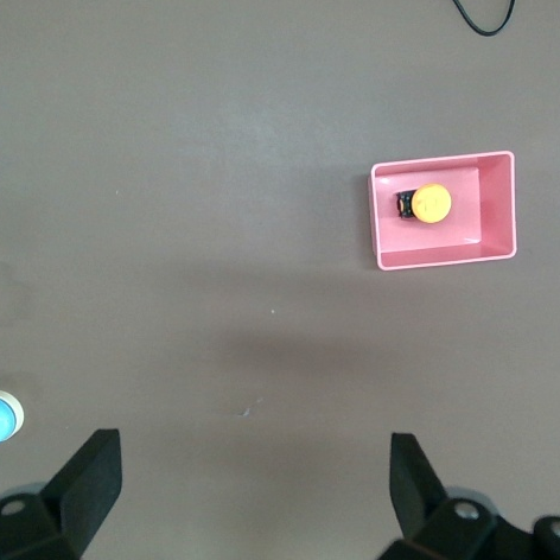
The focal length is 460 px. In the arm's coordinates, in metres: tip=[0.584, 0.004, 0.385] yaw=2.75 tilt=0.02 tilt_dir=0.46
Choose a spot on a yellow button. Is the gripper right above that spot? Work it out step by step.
Yellow button: pixel (431, 204)
Going straight down, the gripper lands at: (282, 283)
Offset right in the image ≈ 0.150 m
Offset up in the image ≈ 0.090 m
Image right, in the arm's axes = (cos(yaw), sin(yaw)) = (cos(2.75), sin(2.75)) = (-0.924, 0.382)
Image up, in the arm's axes = (-sin(yaw), cos(yaw)) = (-0.382, -0.924)
Move = offset right × image right + offset up × image up = 0.150 × (-0.924, 0.382) + 0.090 × (-0.382, -0.924) = (-0.173, -0.026) m
Goal = tip + move = (0.584, 0.004) + (-0.173, -0.026) = (0.411, -0.022) m
Distance to move = √((-0.173)² + (-0.026)²) = 0.175 m
Lined up (within 0.02 m)? 0.175 ≥ 0.02, so no
